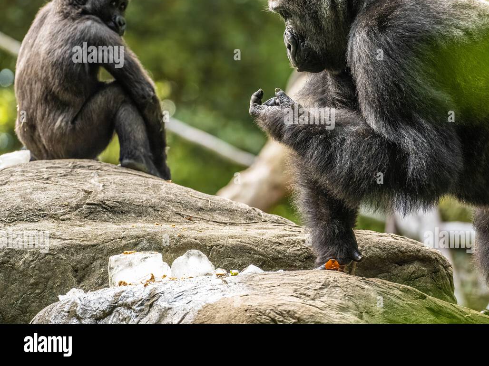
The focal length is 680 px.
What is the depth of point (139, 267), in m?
4.164
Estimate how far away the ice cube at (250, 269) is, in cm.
437.9
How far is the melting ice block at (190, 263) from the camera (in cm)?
430.9
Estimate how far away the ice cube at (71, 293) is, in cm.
386.1
